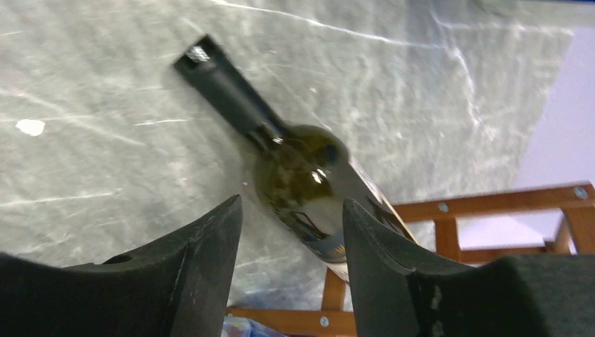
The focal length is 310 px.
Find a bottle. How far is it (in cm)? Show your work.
Location: (309, 175)
Opposite edges: (254, 180), (322, 128)
Size in pixels = sqrt((322 - 254)**2 + (180 - 128)**2) = 86 px
Actual size ~ 5.9 cm
Distance from the camera = focal length * actual size / size in pixels = 310 * 5.9 / 86 = 21.3 cm
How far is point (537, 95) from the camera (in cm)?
48.5
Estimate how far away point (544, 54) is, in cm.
43.0
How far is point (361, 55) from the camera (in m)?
0.26
